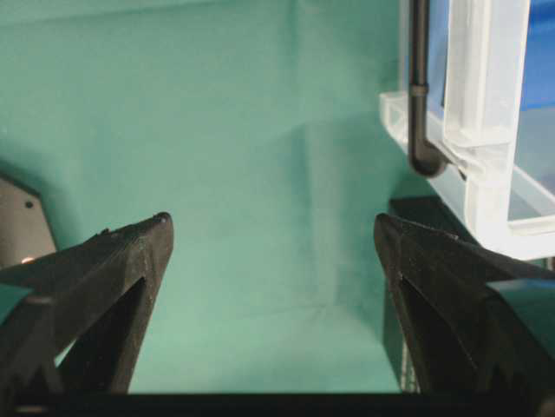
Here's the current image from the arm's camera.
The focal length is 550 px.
In this image, the depth of pixel (271, 371) is roughly 483 millimeters.
Along the camera's viewing axis, pixel (28, 237) is 378 millimeters out.
Pixel (74, 47) has a depth from the camera of 346 millimeters.
Relative to the camera, pixel (446, 25) sits at a depth of 291 millimeters.
